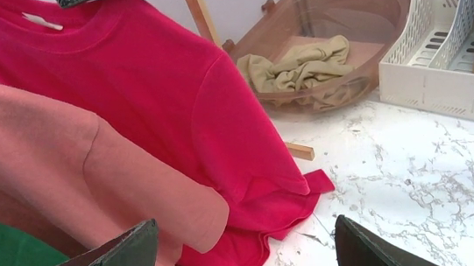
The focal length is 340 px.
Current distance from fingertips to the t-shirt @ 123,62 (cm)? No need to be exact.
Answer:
30 centimeters
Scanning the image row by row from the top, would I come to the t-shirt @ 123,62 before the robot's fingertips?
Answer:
yes
